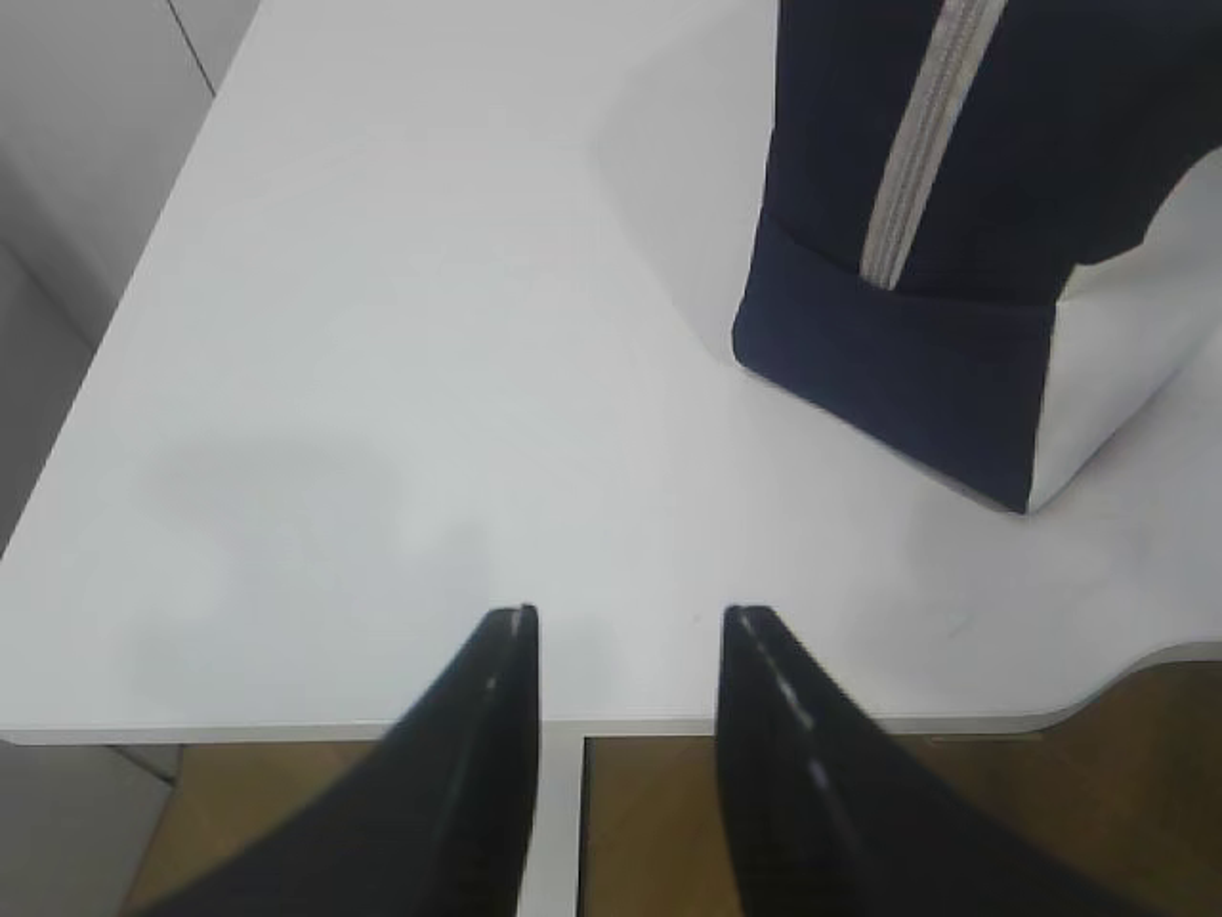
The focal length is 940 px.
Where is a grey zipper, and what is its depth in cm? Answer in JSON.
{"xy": [948, 85], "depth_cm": 22.4}
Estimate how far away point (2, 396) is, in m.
0.765
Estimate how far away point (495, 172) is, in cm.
46.0
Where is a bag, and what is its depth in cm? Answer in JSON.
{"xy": [986, 266], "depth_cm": 25.7}
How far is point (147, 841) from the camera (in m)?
0.874
